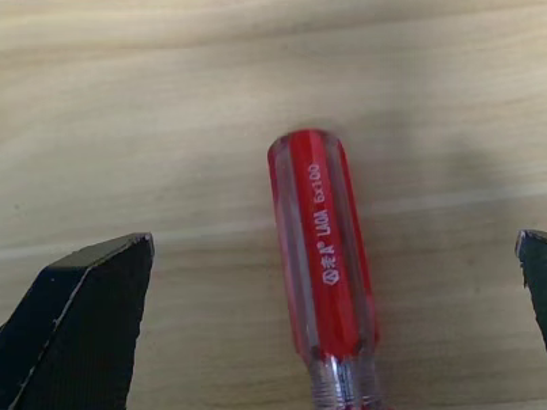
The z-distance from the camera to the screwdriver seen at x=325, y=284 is 13.1 cm.
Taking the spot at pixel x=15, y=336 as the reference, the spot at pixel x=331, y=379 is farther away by 6.0 cm.
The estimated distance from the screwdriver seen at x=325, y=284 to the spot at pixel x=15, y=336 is 7.9 cm.
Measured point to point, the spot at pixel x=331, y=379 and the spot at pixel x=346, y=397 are 0.5 cm apart.
